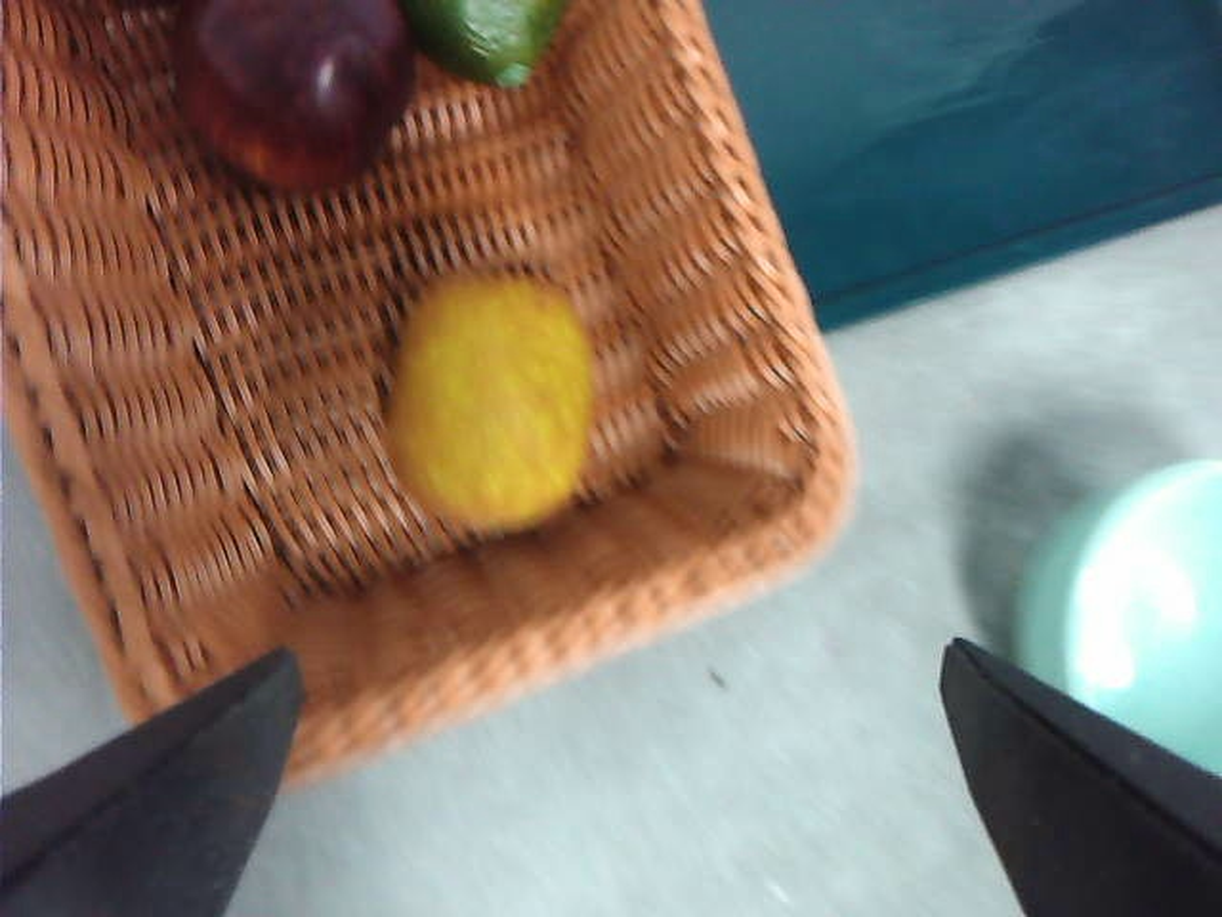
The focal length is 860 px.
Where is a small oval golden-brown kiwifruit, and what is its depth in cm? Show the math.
Location: (493, 402)
Edge pixels: (489, 277), (489, 532)
Size in the image = 532 - 277 = 255 px
True size ≈ 7.0 cm
Depth = focal length × true size / size in the image = 860 × 7.0 / 255 = 23.6 cm
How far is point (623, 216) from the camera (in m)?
0.275
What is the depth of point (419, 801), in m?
0.273
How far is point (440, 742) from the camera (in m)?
0.275
